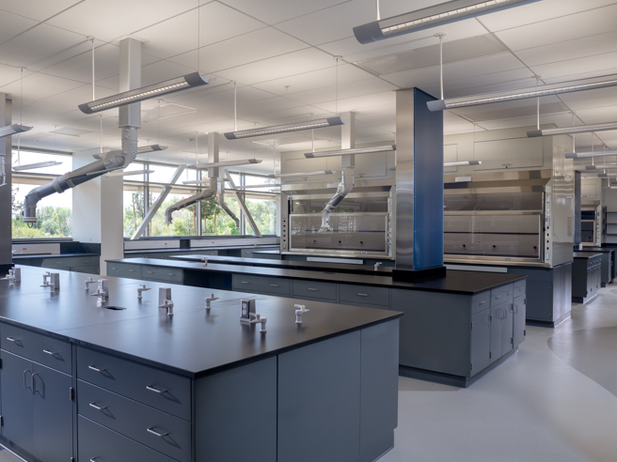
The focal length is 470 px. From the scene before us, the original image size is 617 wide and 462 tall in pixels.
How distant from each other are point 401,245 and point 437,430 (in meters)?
2.24

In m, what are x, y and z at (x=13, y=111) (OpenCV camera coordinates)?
(-3.81, -1.55, 5.97)

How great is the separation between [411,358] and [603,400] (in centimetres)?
148

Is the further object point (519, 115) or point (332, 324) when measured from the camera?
point (519, 115)

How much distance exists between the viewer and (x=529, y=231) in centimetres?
710

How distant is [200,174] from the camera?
36.9ft

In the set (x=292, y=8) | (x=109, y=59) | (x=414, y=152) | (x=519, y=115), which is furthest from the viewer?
(x=519, y=115)

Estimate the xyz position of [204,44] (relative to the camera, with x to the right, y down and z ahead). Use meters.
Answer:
(-0.88, -1.57, 3.95)

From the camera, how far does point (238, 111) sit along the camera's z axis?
6217 mm

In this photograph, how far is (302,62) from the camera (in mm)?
4407

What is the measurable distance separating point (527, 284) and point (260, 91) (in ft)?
14.8

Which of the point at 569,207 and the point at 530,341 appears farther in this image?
the point at 569,207

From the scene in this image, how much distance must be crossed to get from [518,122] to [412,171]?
2.78 meters

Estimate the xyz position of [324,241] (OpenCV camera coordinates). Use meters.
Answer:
(0.30, 0.20, 8.74)

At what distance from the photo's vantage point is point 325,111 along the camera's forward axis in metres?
6.33

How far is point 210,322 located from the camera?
105 inches

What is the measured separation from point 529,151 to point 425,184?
2604 mm

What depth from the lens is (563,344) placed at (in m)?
5.63

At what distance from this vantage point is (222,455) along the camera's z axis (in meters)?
1.82

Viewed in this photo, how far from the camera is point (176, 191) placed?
10643 mm

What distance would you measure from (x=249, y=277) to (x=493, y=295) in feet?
8.47

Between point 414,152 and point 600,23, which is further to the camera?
point 414,152

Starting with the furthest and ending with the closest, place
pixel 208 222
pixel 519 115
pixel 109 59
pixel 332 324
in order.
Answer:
pixel 208 222, pixel 519 115, pixel 109 59, pixel 332 324
